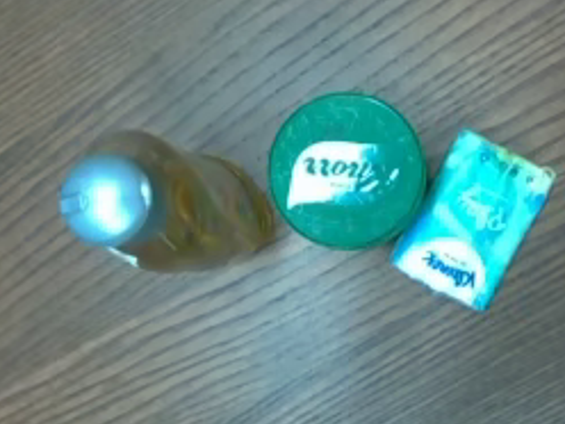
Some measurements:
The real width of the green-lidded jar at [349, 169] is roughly 2.5 in.
